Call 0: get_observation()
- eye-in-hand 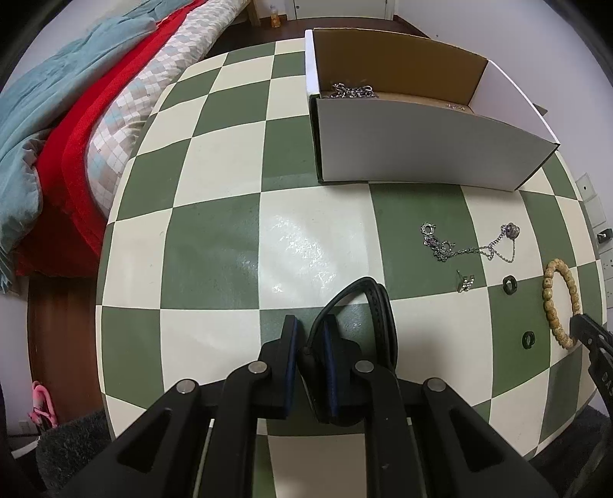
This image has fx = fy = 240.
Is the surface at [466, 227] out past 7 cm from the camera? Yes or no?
yes
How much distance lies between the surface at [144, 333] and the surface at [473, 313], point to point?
22.2 cm
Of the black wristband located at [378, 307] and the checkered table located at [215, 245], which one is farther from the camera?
the checkered table
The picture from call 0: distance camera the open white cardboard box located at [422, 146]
11.1 cm
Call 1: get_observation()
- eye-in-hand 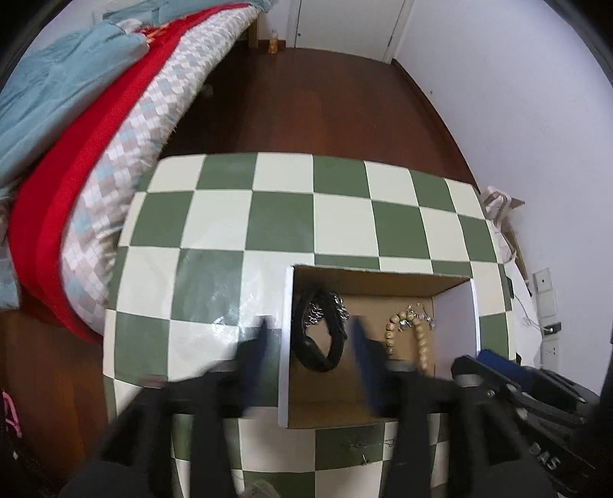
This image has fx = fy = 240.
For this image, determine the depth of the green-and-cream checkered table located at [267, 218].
25.5 cm
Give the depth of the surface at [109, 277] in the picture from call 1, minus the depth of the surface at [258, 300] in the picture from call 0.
8.7 cm
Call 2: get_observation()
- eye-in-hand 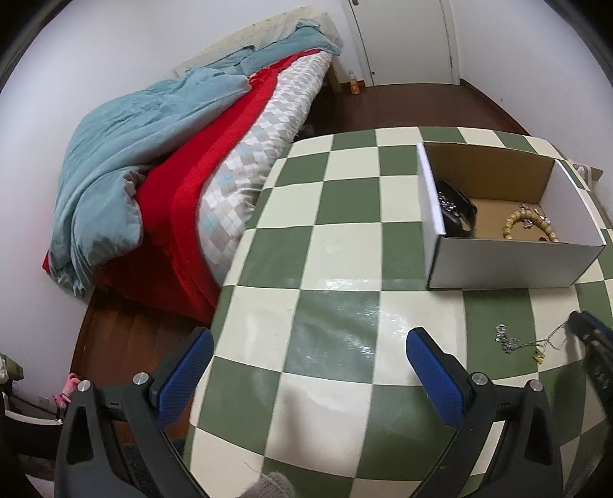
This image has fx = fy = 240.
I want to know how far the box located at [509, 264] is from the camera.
12.5 cm
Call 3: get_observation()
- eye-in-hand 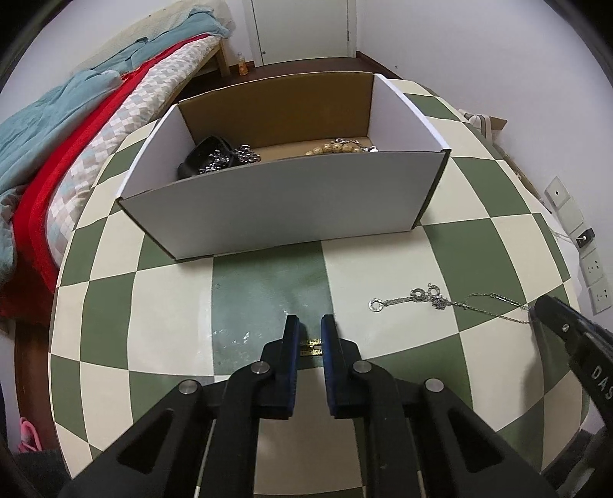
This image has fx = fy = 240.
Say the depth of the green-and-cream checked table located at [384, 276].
13.7 cm
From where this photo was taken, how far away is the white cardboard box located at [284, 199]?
11.3 cm
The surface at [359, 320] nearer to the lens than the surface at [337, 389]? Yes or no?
no
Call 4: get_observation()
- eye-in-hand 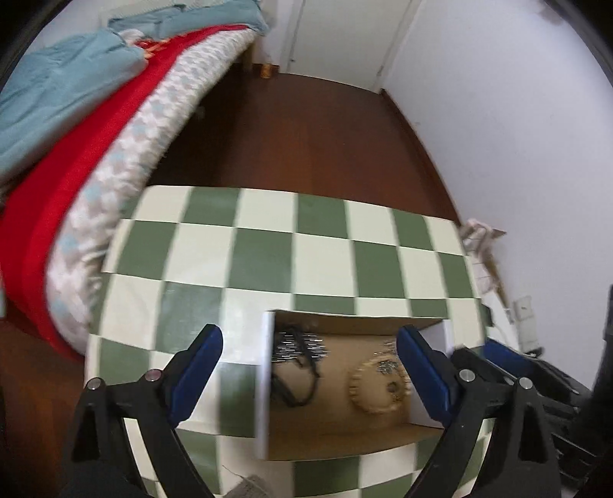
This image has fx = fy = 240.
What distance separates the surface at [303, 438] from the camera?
17.7 cm
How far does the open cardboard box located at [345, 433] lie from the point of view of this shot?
19.1 cm
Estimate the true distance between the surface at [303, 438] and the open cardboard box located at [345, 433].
4.6 cm
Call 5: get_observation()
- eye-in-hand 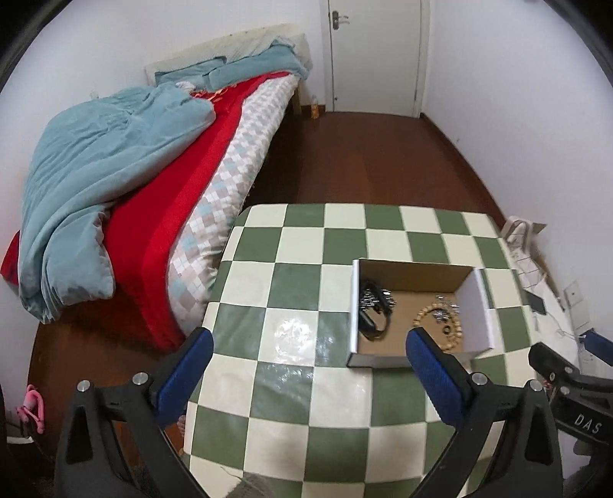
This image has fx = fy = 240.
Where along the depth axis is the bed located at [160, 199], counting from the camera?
42.2 cm
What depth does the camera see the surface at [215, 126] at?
65.2 cm
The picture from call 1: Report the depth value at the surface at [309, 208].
26.7 cm
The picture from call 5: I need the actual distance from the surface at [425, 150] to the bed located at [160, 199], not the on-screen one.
165.1 cm
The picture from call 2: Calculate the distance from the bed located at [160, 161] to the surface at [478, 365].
66.8 cm
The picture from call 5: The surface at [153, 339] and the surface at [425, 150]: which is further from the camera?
the surface at [425, 150]
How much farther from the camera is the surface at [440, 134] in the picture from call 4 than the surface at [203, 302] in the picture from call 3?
91.2 cm
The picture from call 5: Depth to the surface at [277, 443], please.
21.6 cm
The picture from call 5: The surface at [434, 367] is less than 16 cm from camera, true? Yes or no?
yes
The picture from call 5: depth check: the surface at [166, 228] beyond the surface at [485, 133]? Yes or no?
no
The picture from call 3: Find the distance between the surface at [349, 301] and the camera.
13.2 cm
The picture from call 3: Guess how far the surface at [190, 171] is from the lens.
14.6 cm
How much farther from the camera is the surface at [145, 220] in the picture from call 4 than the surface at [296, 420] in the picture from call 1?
11.0 cm
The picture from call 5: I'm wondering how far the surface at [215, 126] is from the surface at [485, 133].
138.4 cm
